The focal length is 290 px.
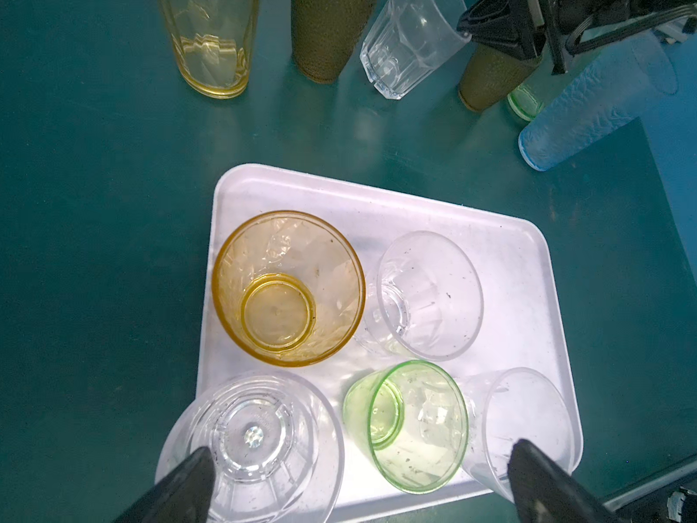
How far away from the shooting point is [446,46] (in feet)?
0.93

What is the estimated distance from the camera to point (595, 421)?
12.55 inches

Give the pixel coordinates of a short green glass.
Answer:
[410,425]

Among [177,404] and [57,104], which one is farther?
[57,104]

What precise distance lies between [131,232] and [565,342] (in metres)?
0.45

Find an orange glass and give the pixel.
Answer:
[287, 288]

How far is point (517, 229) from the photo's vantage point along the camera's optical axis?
0.36 metres

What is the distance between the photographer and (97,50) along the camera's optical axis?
0.824 ft

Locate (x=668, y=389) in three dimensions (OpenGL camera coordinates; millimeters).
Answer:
(454, -169, -381)

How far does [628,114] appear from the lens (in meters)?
0.32

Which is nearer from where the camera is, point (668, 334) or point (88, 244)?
point (88, 244)

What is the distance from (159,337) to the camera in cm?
20.6

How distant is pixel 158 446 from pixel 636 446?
51.4 centimetres

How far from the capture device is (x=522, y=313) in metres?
0.32

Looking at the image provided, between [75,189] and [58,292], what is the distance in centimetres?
6.8

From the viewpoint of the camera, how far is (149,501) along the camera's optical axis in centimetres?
6.8

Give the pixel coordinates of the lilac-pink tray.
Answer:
(513,290)

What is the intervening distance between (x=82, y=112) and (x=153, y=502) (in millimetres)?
271

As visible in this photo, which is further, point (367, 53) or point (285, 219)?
point (367, 53)

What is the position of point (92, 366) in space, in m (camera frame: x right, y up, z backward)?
(-0.164, -0.063, -0.190)
